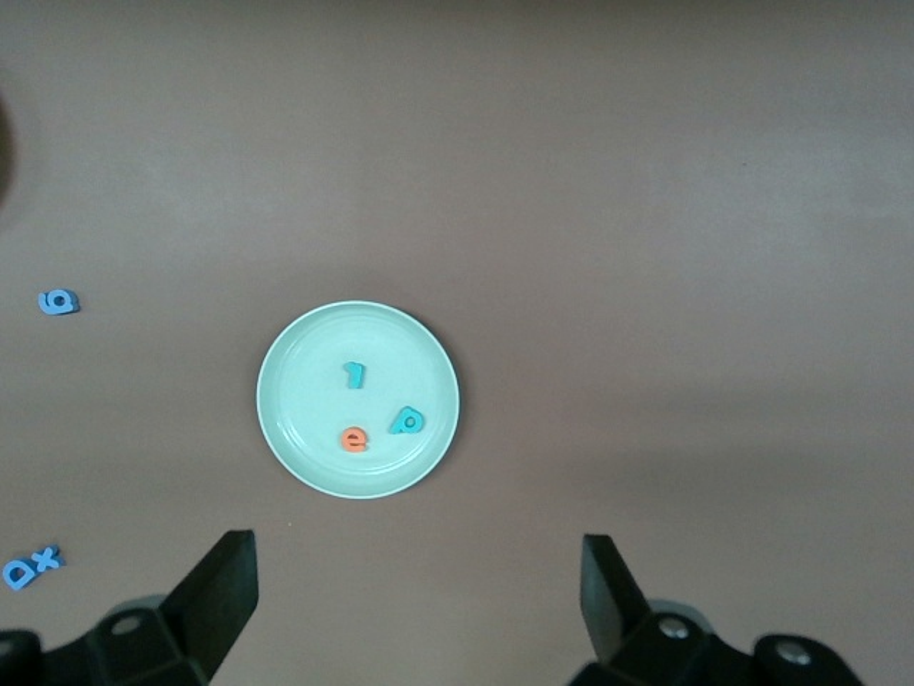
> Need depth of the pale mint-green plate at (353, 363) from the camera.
0.55 m
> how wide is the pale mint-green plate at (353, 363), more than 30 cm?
no
